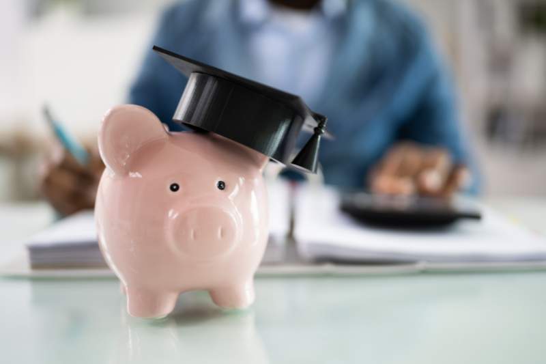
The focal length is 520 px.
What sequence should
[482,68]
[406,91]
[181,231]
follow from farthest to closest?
[482,68] → [406,91] → [181,231]

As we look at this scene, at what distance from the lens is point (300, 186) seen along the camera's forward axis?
1.06 meters

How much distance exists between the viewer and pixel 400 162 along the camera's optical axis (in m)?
1.01

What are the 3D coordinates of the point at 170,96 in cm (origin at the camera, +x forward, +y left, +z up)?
(135, 27, 22)

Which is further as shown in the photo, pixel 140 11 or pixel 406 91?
pixel 140 11

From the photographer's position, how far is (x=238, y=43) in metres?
1.41

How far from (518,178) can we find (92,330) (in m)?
2.24

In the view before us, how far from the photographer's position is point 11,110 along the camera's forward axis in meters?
2.17

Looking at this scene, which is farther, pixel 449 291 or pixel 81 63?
pixel 81 63

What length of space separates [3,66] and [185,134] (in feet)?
7.25

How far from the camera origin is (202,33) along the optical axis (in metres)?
1.43

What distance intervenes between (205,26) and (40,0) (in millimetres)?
1214

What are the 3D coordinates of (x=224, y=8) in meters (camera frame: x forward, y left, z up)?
(1.44, 0.13, 0.48)

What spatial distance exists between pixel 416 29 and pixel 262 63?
0.44m

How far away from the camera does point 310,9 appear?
1452 millimetres

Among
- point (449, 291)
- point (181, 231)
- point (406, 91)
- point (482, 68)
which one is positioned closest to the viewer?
point (181, 231)

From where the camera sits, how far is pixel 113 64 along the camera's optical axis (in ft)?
7.12

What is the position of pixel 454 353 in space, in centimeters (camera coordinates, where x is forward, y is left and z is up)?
(32, -11, -11)

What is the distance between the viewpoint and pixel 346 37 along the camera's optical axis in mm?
1392

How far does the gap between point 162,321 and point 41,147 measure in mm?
1988

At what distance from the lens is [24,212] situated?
2.90 feet

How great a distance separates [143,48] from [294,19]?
81 cm

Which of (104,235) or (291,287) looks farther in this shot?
(291,287)
